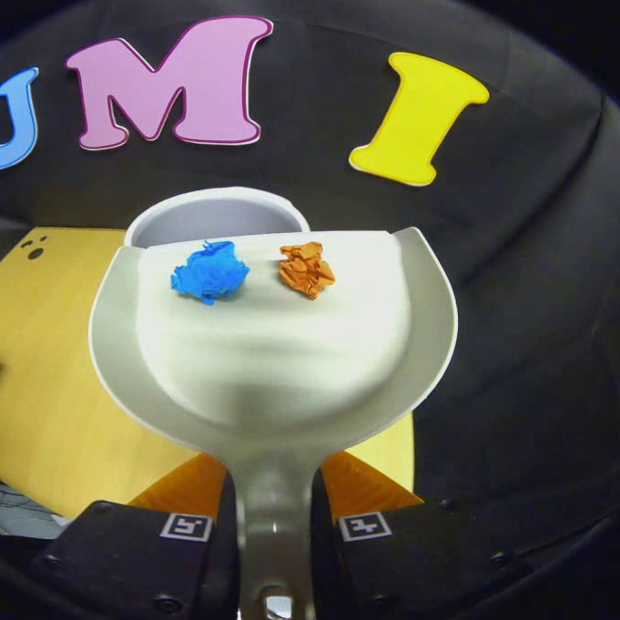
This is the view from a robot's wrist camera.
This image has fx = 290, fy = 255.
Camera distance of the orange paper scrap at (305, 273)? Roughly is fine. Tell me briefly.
Around 17 centimetres.
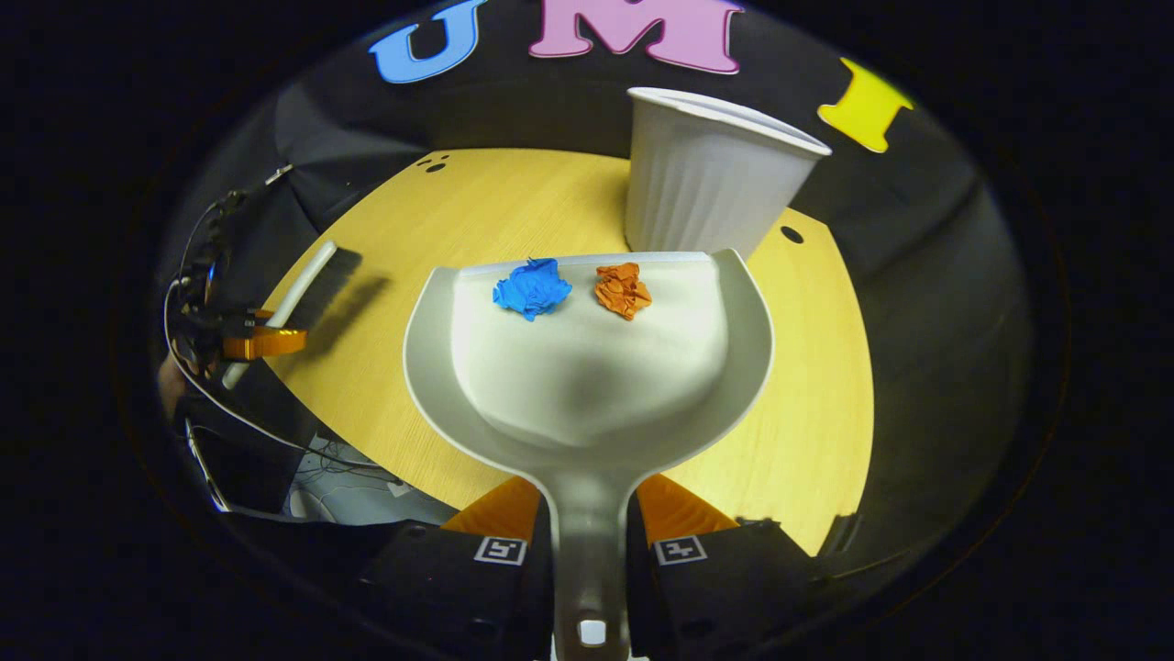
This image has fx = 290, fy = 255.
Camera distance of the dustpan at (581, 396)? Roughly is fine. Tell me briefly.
Around 15 centimetres.
